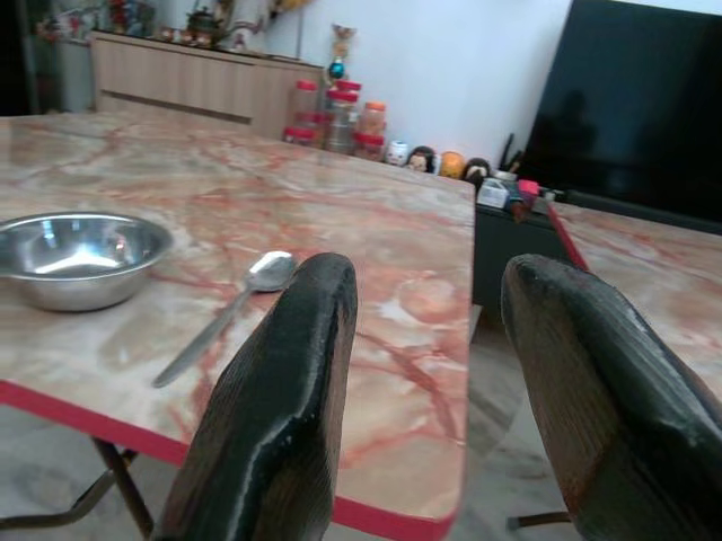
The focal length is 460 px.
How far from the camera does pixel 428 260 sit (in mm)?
513

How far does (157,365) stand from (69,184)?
1.274ft

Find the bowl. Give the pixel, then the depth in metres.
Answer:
(73, 259), 0.349 metres

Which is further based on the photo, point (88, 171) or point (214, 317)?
point (88, 171)

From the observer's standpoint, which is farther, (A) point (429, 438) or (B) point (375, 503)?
(A) point (429, 438)

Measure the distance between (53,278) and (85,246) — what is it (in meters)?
0.092

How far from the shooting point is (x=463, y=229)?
0.656m

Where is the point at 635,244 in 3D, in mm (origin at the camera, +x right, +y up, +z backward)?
(453, 33, -741)

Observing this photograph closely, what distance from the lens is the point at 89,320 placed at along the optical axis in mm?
307

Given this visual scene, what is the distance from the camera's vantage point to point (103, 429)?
0.239 m

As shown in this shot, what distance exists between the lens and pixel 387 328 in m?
0.363

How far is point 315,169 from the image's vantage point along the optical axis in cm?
84.0

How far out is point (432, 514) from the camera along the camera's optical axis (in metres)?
0.216

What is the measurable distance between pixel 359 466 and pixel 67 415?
0.524 ft

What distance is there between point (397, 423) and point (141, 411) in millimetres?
143

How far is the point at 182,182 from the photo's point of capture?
2.077 ft

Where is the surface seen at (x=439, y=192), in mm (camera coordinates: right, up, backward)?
(148, 135, -852)
